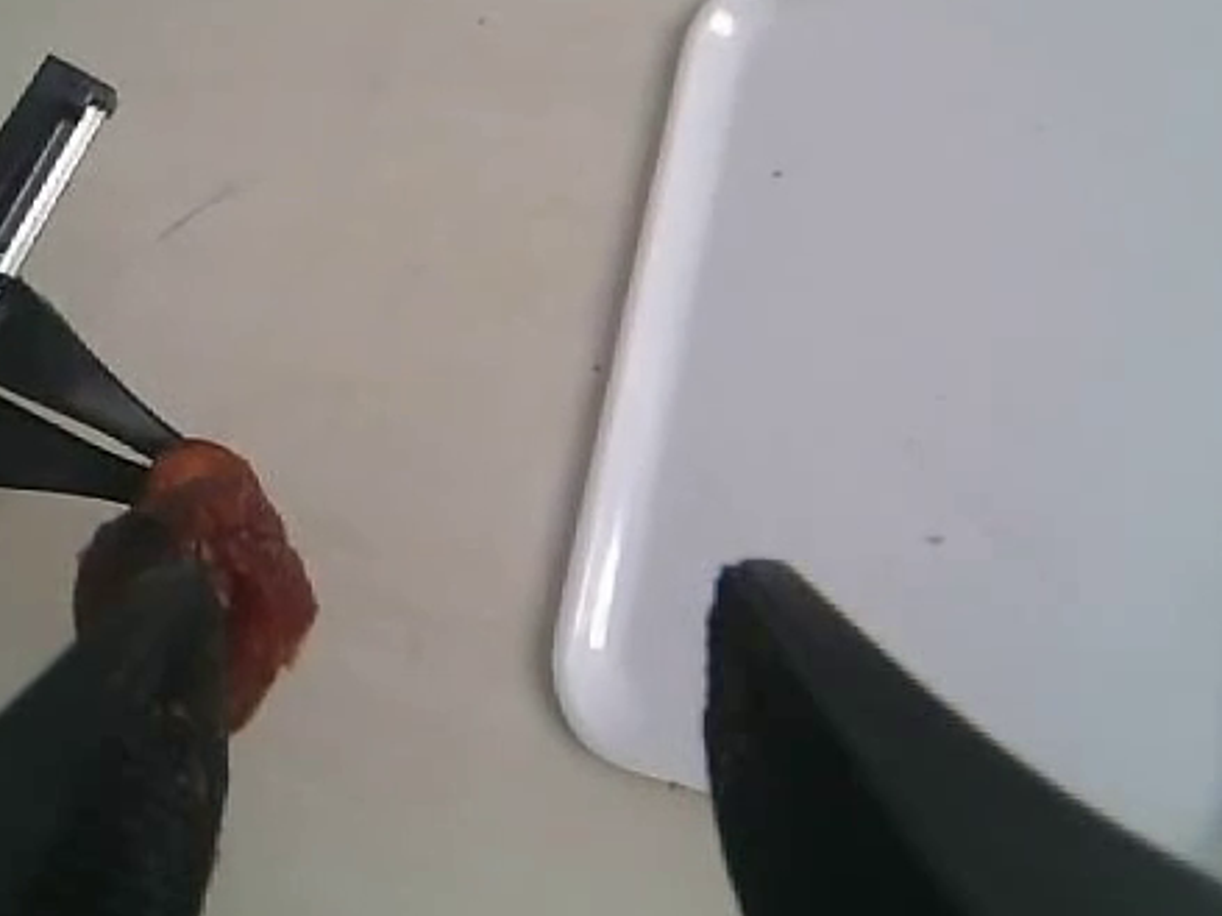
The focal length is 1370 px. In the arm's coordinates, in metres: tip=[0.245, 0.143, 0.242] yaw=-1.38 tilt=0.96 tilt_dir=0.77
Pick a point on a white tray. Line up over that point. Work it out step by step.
White tray: at (978, 349)
Going straight down, the gripper lands at: (1161, 802)
Gap right in the image: about -0.026 m
Gap up in the image: about 0.116 m
Image right, in the arm's axes = (cos(yaw), sin(yaw)) = (cos(-1.38), sin(-1.38)) = (0.190, -0.982)
Image up, in the arm's axes = (-sin(yaw), cos(yaw)) = (0.982, 0.190)
Move = gap right * image right + gap up * image up = -0.026 * (0.190, -0.982) + 0.116 * (0.982, 0.190) = (0.109, 0.048) m
Target = tip + move = (0.245, 0.143) + (0.109, 0.048) = (0.354, 0.191) m
Length of the move = sqrt(0.109^2 + 0.048^2) = 0.119 m
Already lined up (within 0.02 m)? 0.119 >= 0.02, so no
